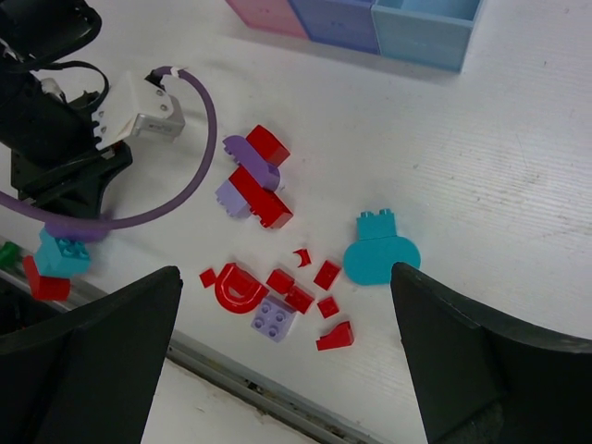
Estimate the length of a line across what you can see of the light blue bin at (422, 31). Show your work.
True size ~ 7.5 cm
Edge pixels: (377, 35), (470, 35)
Apparent size = 470 - 377 = 93 px
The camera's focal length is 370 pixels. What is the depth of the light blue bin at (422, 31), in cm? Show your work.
Distance = focal length * true size / apparent size = 370 * 7.5 / 93 = 29.8 cm
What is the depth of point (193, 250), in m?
0.394
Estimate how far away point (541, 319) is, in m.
0.291
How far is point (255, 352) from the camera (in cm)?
36.7
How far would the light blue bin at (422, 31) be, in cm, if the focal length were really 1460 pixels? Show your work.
Distance = focal length * true size / apparent size = 1460 * 7.5 / 93 = 117.7 cm
